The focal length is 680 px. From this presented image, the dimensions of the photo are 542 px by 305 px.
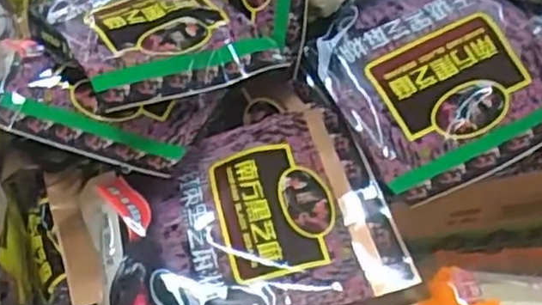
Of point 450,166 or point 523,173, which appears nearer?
point 450,166

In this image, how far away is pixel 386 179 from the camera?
0.699 metres

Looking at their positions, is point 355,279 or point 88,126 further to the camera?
point 88,126

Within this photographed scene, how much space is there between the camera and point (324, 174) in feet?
2.410

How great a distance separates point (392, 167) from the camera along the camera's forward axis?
69.9cm

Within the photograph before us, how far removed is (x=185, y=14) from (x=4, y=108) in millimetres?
231

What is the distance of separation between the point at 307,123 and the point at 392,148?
10.5cm

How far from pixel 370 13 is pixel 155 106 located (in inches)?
10.13

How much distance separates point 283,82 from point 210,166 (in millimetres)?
141

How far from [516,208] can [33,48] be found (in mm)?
653

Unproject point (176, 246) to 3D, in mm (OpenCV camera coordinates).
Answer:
(-96, 94, 682)

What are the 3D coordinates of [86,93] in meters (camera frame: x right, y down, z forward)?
(-0.209, -0.067, 0.749)

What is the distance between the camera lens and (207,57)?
2.407 feet

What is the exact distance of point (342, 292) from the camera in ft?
2.141

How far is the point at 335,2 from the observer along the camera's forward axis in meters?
0.805

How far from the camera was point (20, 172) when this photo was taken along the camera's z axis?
825 mm

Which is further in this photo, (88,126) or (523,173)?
(523,173)

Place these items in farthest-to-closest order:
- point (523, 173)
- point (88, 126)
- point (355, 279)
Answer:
point (523, 173)
point (88, 126)
point (355, 279)

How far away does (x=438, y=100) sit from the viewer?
0.728 metres

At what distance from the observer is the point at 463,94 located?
73.2 centimetres

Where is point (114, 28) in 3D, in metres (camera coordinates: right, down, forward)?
(-0.173, -0.137, 0.737)

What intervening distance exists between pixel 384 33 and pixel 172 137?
253 millimetres

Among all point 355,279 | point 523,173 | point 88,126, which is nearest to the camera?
point 355,279
